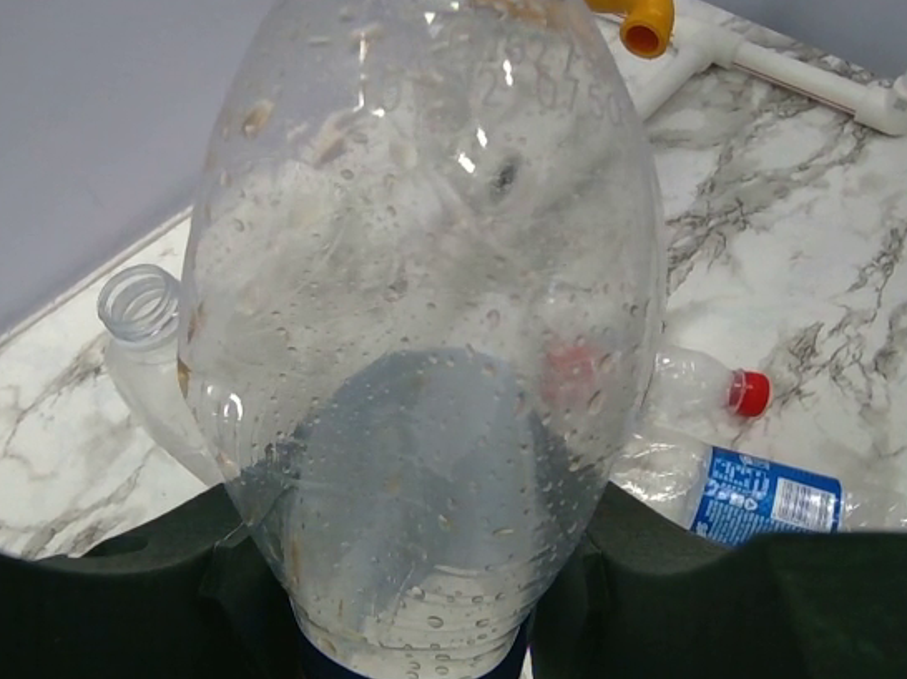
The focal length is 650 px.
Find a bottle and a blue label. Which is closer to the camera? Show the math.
Bottle: at (138, 299), depth ≈ 30.0 cm
Blue label: at (755, 495), depth ≈ 38.6 cm
Comparison: 30.0 < 38.6
Closer to the camera: bottle
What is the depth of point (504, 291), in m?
0.063
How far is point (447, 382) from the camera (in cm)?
6.2
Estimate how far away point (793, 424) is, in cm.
46.6
